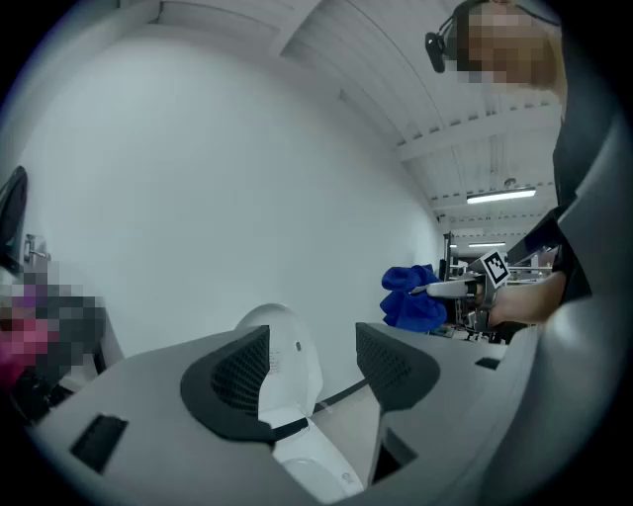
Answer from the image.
Input: Estimate the distance that separates the toilet lid at pixel x=286, y=361 and the spot at x=219, y=351. A rough figure will do.
Output: 60 cm.
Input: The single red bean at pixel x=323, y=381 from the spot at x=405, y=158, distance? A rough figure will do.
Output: I don't see any single red bean in this image.
Input: Compute the depth of the spot at x=186, y=220 in camera coordinates. A rough figure will do.
Output: 42 cm.
